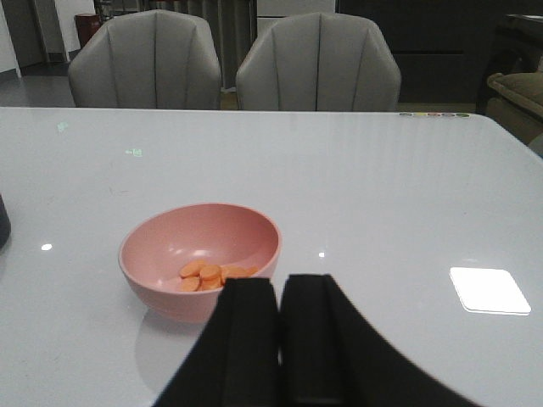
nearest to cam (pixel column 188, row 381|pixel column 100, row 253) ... pixel column 188, row 381
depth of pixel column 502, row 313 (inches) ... 14
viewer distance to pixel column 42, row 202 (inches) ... 21
